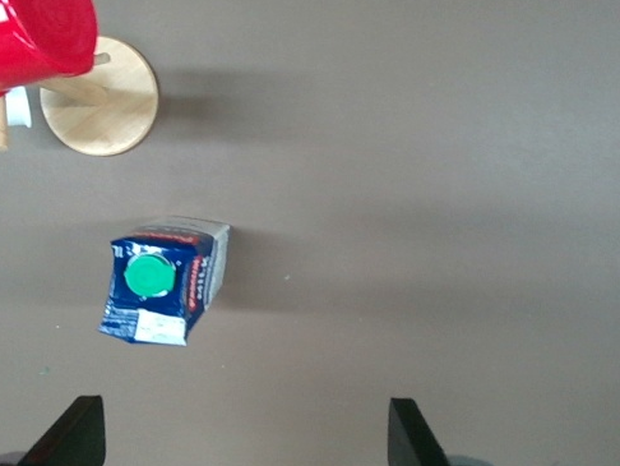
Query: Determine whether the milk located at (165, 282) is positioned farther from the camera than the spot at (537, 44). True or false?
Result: False
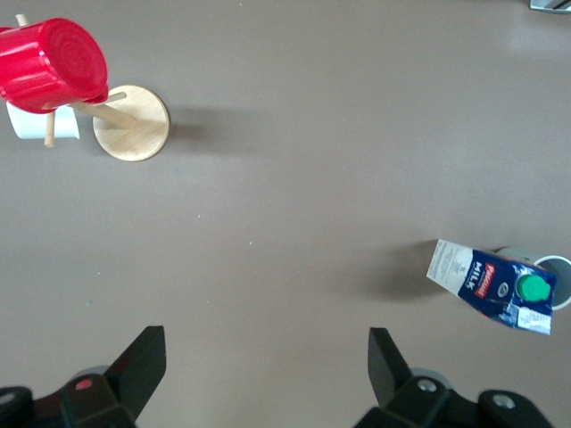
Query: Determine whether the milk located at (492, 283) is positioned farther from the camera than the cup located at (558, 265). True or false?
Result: False
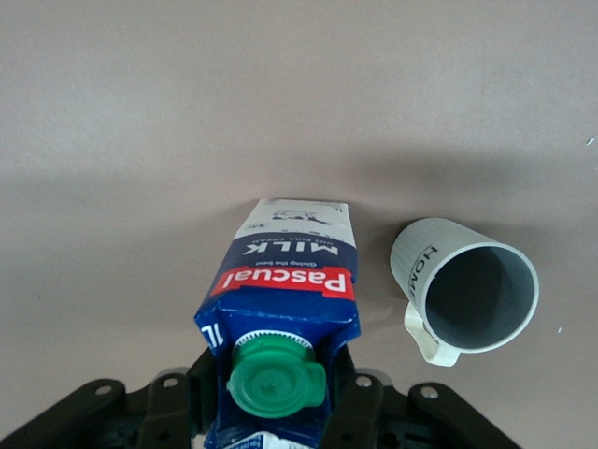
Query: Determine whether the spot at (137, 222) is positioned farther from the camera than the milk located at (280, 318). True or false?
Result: True
